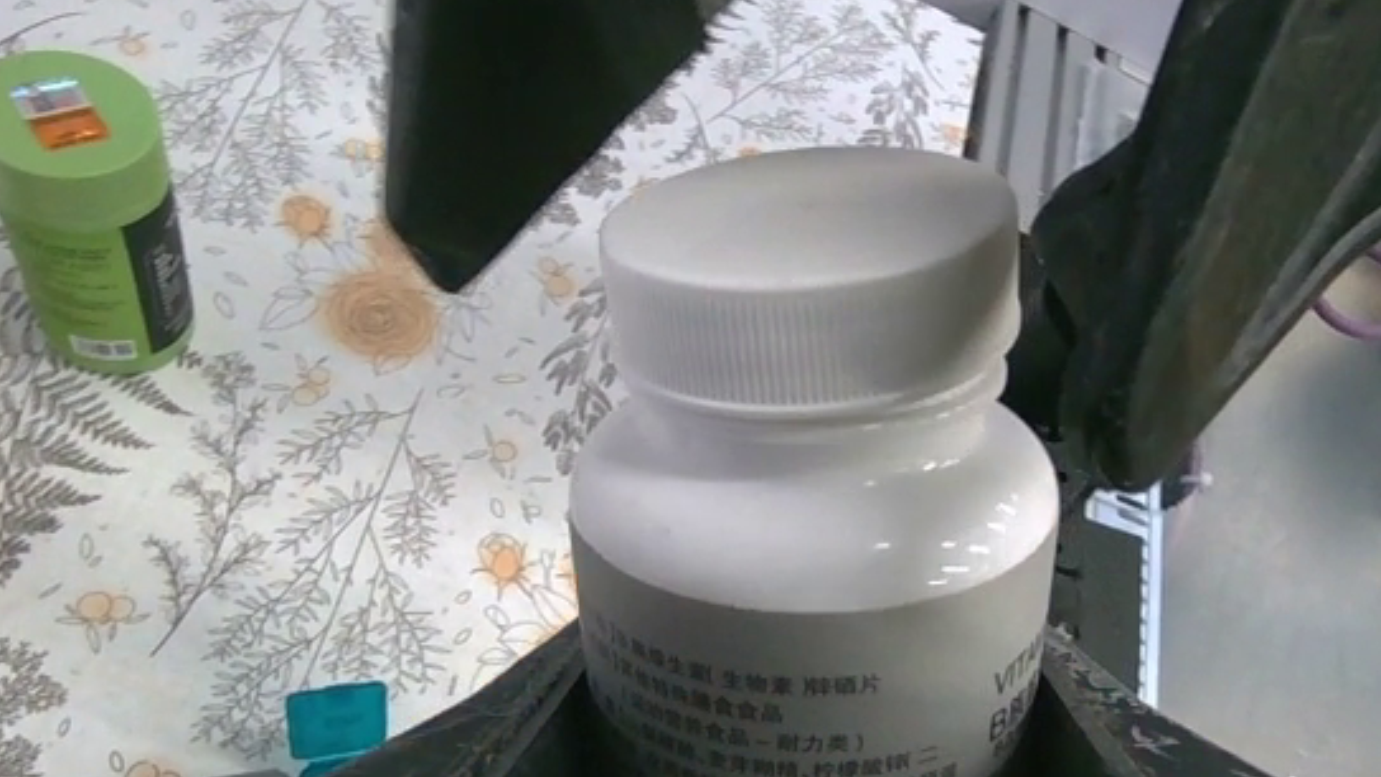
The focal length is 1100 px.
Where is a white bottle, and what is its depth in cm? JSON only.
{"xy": [811, 498], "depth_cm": 9.2}
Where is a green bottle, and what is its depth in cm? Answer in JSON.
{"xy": [64, 125], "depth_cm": 31.8}
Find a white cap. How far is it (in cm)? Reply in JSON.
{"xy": [811, 265], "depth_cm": 8.7}
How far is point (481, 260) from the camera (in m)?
0.12
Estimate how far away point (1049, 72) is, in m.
0.70
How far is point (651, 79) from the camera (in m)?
0.14
